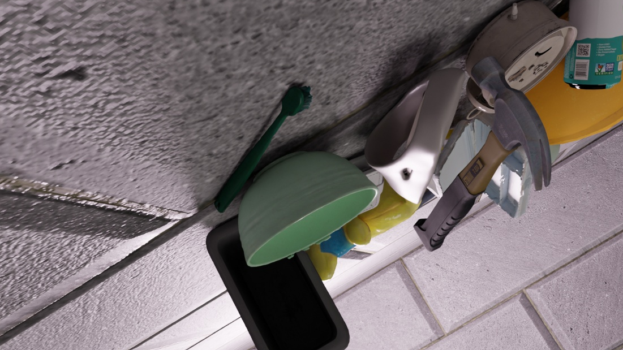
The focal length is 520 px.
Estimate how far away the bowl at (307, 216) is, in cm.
53.2
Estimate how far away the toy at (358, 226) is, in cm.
77.3
